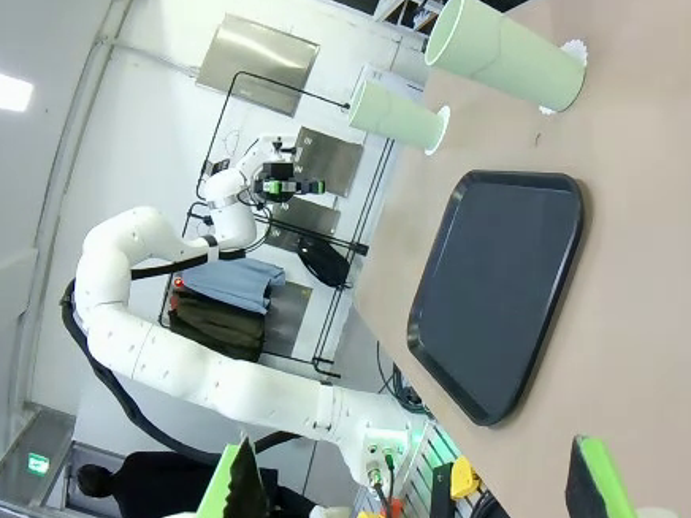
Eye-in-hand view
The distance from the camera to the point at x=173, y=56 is 13.5 ft.
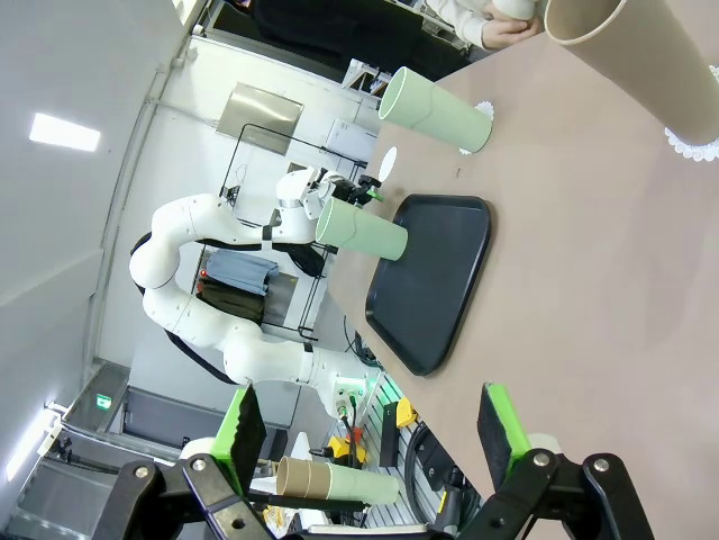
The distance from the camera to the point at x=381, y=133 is 3.8 ft.
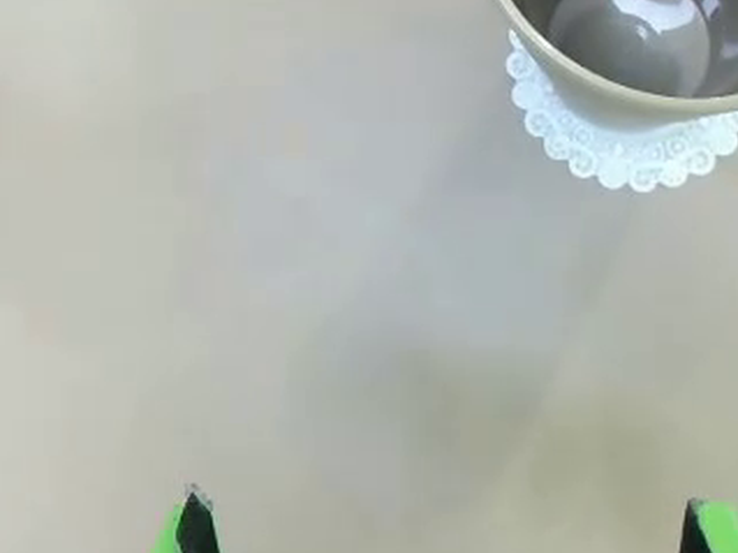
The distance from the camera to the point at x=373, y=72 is 1.1 ft.
